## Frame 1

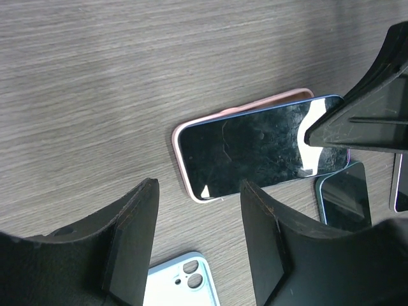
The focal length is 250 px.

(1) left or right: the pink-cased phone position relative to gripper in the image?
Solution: right
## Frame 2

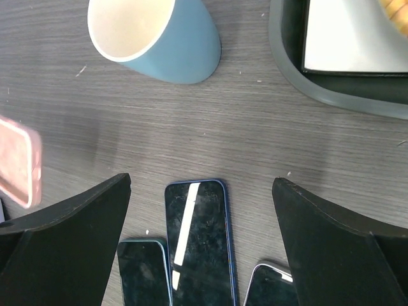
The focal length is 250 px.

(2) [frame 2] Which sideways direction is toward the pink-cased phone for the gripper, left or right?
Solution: left
